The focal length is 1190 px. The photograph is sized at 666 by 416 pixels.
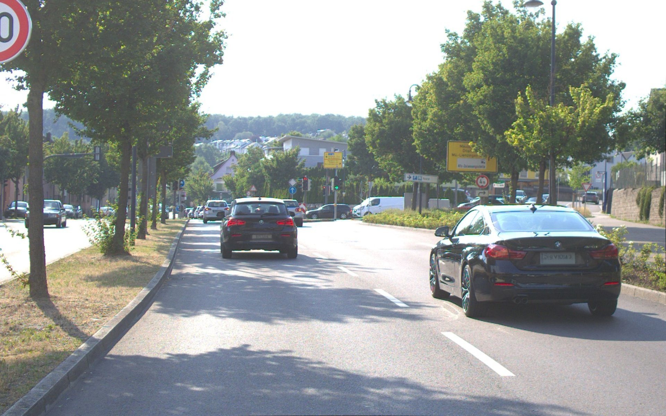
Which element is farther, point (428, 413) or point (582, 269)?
point (582, 269)

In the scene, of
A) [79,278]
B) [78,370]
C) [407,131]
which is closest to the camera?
[78,370]

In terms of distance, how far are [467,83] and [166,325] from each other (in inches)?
1307

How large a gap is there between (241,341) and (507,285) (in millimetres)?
3170

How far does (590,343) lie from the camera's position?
12.2 metres

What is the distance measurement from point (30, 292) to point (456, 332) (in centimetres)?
642

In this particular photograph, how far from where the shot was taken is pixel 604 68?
3588cm

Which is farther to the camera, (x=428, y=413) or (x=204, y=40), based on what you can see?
(x=204, y=40)

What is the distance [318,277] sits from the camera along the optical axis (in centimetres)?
2147

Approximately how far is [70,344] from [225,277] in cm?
1033

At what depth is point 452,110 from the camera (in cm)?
4727

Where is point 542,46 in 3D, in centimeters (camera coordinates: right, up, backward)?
(647, 477, -3626)

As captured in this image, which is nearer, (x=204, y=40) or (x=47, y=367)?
(x=47, y=367)

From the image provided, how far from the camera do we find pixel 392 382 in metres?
9.69

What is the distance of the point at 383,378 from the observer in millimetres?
9818

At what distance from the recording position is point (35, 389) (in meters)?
8.40

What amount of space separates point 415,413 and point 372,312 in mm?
7015

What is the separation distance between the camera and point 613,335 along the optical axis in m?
12.9

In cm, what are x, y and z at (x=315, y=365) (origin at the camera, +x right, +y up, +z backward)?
(-14, -143, -1057)

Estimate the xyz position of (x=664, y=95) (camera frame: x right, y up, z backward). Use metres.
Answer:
(18.14, 5.87, -64.68)

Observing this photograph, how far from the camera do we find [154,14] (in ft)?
44.8

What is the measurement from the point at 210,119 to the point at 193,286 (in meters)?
29.3

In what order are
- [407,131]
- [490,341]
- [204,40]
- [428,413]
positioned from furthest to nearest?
[407,131] > [204,40] > [490,341] > [428,413]
